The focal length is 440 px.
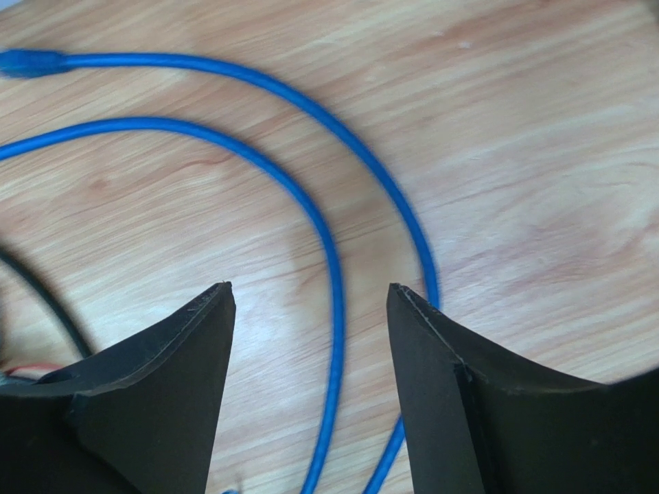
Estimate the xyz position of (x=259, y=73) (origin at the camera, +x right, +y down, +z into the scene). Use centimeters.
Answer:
(-3.0, -7.4, 18.7)

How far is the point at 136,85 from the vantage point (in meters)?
0.196

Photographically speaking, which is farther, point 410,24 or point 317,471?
point 317,471

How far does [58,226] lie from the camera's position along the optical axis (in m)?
0.207

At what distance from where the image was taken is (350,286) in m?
0.198

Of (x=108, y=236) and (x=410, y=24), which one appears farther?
(x=108, y=236)

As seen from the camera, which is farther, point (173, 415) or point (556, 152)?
point (556, 152)

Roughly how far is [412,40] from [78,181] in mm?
164

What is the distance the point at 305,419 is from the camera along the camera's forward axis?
20.7cm

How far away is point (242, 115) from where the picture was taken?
194 mm

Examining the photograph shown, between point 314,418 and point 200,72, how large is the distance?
166mm

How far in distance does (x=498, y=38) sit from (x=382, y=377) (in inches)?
5.97

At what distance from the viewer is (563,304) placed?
19.1cm

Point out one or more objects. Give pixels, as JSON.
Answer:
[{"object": "blue cable", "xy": [331, 267]}]

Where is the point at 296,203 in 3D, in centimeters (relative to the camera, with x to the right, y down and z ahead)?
(-1.5, -1.9, 19.6)

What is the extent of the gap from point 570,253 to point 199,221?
0.162 metres

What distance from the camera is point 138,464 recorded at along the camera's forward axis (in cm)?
7.0

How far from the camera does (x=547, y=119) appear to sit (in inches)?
7.20
